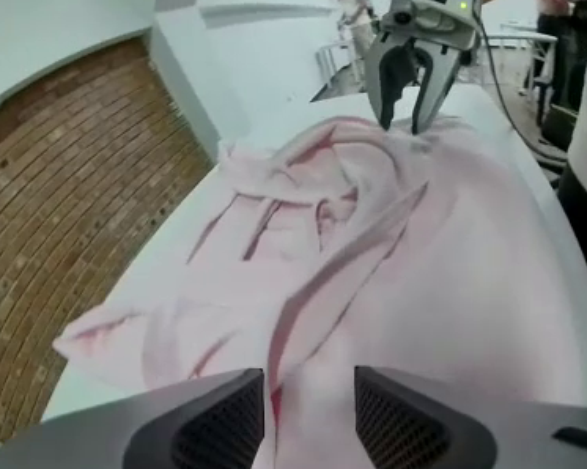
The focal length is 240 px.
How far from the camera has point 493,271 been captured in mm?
151

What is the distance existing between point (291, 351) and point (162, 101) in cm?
176.9

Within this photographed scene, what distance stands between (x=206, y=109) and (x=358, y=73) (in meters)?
3.55

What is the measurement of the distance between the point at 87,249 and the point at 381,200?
4.476 feet

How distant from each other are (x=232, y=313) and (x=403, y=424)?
181 millimetres

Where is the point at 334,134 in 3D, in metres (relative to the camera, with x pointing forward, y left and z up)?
(0.342, -0.060, 0.151)

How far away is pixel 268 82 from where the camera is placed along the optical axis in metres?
2.44

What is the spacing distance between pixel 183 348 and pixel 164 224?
11.93 inches

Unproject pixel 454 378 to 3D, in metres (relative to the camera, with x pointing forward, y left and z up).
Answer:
(0.113, -0.099, -0.088)

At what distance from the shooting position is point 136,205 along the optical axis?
1.25 meters

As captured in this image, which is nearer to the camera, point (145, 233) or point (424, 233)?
point (424, 233)

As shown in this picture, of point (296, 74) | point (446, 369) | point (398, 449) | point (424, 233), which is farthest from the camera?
point (296, 74)

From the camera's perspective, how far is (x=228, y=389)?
0.07m

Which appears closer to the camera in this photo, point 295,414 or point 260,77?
point 295,414

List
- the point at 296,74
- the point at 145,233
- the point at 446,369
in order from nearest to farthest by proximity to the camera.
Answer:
the point at 446,369
the point at 145,233
the point at 296,74

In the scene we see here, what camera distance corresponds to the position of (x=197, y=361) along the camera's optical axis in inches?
7.30

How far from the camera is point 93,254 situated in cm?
102.3

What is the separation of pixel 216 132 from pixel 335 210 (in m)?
1.61

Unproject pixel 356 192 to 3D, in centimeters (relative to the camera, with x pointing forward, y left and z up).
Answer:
(26.0, -7.0, 4.8)

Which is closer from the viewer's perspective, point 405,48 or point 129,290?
point 405,48

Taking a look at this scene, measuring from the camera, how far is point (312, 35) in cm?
341.9

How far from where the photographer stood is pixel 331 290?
0.616ft

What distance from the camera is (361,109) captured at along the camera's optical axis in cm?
51.4
